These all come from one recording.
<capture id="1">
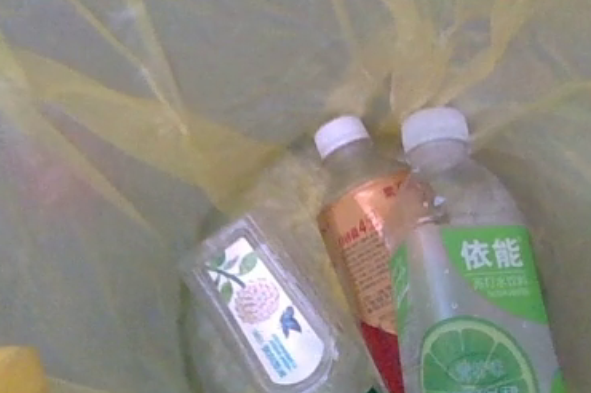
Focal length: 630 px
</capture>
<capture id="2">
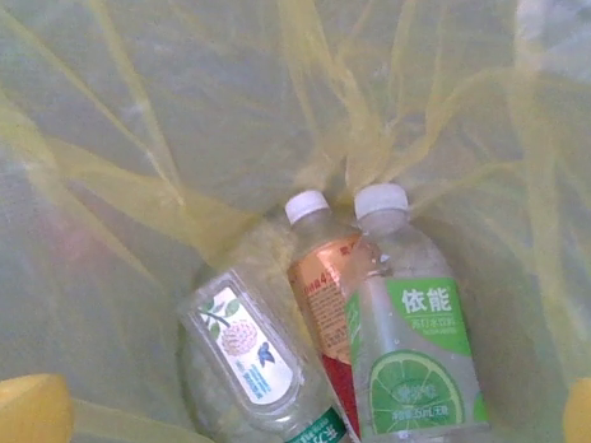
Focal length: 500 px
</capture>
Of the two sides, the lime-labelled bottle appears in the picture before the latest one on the right.
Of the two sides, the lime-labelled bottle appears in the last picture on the right.
